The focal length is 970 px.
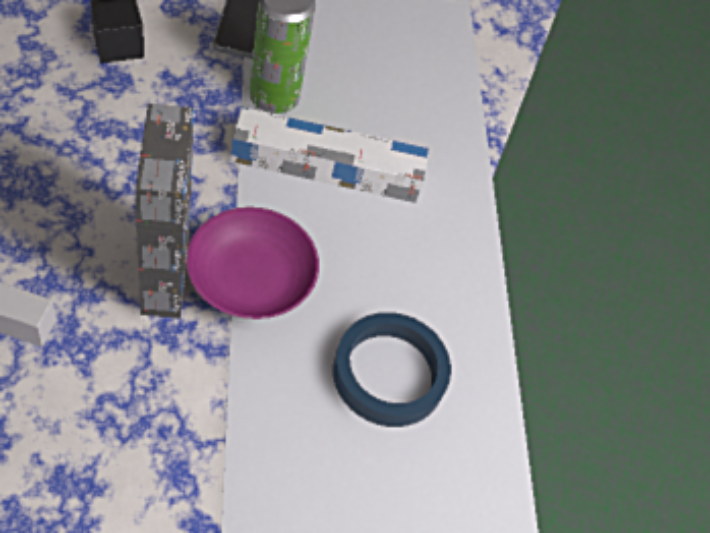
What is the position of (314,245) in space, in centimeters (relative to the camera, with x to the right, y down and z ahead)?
(-3.8, -2.0, 88.5)

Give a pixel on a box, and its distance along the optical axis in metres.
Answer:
(163, 208), 0.713 metres

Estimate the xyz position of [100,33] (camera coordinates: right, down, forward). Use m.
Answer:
(-0.258, -0.237, 0.963)

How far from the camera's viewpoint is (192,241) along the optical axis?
2.839 ft

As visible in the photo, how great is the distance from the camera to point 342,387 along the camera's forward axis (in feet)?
2.695

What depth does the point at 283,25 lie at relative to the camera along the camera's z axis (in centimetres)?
89.0

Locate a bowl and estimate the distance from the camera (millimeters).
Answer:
(253, 263), 889 millimeters

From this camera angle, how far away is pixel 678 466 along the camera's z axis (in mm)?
1607

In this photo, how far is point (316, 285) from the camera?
892 mm

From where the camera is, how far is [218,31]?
1.036m

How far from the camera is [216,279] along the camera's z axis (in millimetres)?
872

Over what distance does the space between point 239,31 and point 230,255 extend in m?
0.287

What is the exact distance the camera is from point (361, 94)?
103.0 cm

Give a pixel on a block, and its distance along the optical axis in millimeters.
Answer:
[116,29], 966 millimeters
